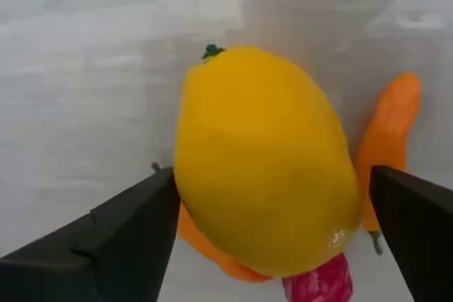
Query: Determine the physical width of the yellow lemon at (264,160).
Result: approx. 4.9cm
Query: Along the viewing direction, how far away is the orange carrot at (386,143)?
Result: approx. 11.6cm
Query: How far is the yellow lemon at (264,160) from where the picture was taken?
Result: approx. 9.0cm
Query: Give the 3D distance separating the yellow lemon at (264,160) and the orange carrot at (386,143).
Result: approx. 4.9cm
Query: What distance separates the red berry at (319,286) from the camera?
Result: approx. 12.1cm
